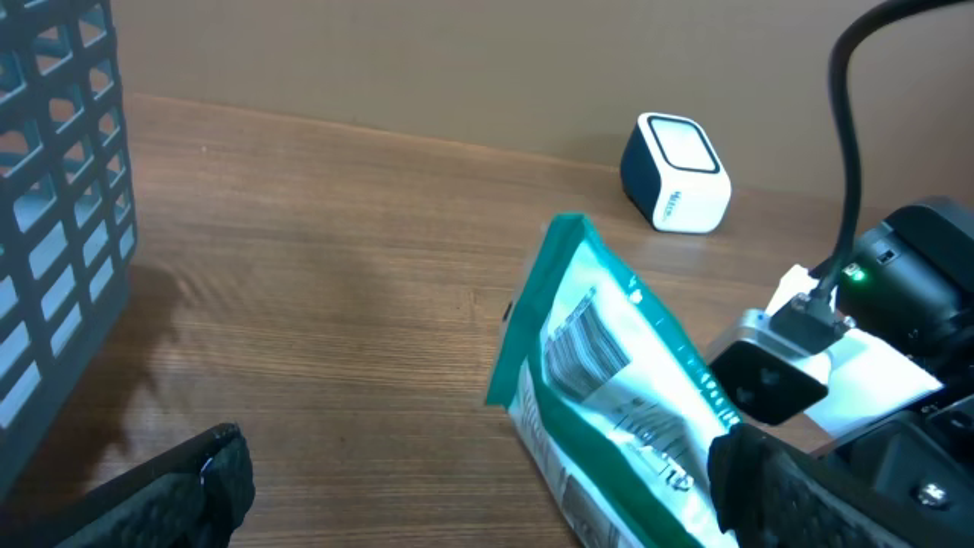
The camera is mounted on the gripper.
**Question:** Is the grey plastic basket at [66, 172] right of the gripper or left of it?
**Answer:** left

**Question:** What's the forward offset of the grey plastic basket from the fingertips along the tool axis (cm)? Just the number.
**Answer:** 15.6

